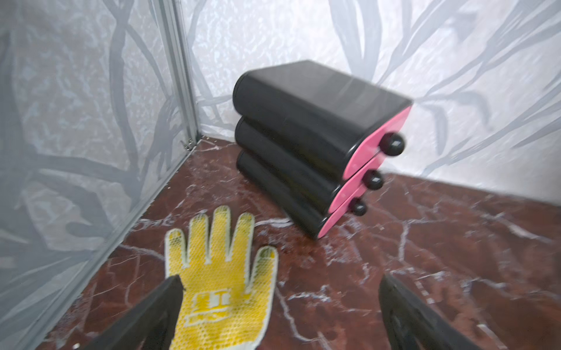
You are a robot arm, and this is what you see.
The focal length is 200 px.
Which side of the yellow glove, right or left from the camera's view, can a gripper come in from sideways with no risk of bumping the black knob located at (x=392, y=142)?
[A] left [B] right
[A]
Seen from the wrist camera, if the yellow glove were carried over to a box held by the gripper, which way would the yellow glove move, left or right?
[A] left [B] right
[B]
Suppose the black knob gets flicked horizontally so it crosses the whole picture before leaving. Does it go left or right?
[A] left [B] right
[A]
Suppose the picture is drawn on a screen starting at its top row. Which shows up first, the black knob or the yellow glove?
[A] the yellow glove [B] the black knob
[B]
